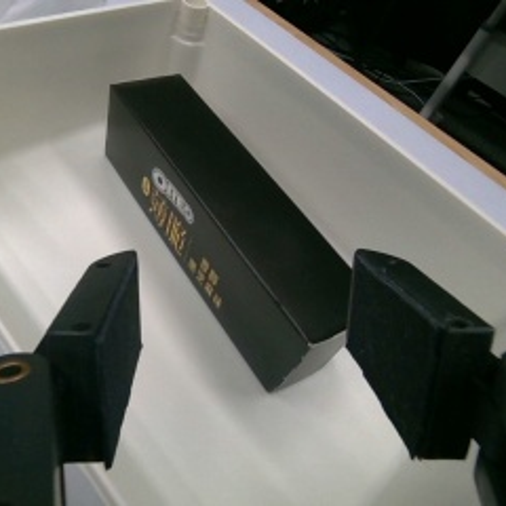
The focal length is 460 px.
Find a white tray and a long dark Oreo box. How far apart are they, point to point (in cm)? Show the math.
White tray: pixel (24, 205), depth ≈ 26.9 cm
Long dark Oreo box: pixel (266, 270), depth ≈ 20.8 cm
Offset across the image ≈ 13.9 cm
Depth offset = 26.9 − 20.8 = 6.1 cm
Distance = √(offset across the image² + depth offset²) = √(13.9² + 6.1²) = 15.2 cm
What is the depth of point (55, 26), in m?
0.251
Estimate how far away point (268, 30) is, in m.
0.472
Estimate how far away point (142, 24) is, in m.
0.290
